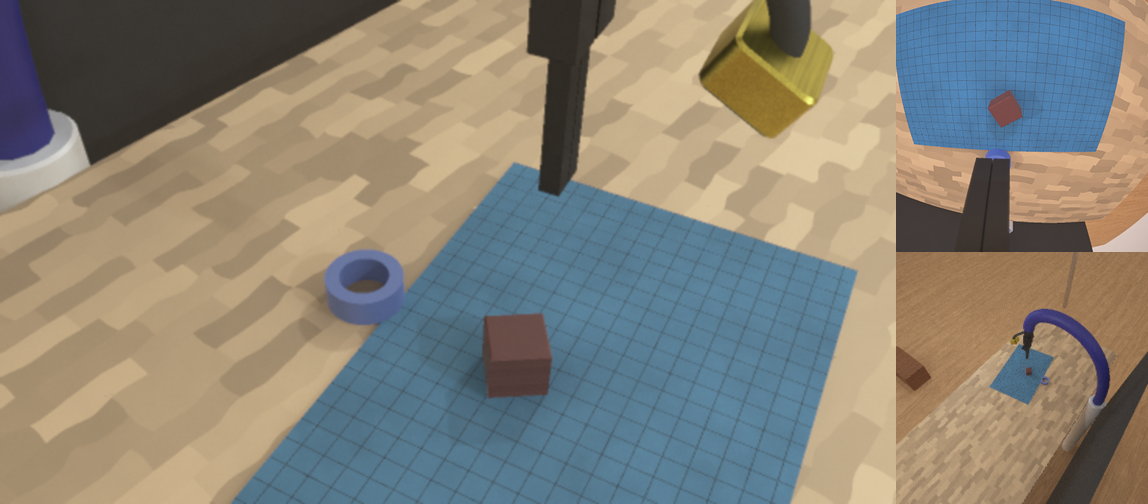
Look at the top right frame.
depth to the block at (1005, 108):
0.20 m
closest to lens, pixel (1011, 158) or pixel (1119, 185):
Pixel (1011, 158)
front-most of pixel (907, 241), pixel (1135, 85):
Pixel (1135, 85)
pixel (1118, 175) depth:
0.35 m
